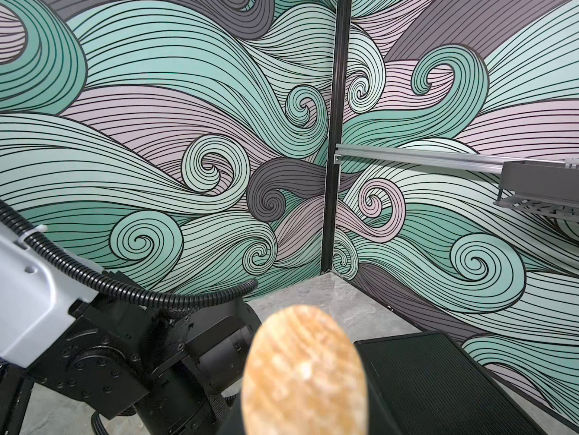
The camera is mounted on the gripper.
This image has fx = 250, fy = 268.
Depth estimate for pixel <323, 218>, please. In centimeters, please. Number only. 88.9
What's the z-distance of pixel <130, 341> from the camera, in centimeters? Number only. 20.3
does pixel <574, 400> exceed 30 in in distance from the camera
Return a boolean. False
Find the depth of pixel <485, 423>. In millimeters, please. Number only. 354
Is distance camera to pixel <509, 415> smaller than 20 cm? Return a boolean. False
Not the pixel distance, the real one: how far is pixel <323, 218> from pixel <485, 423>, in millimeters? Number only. 624
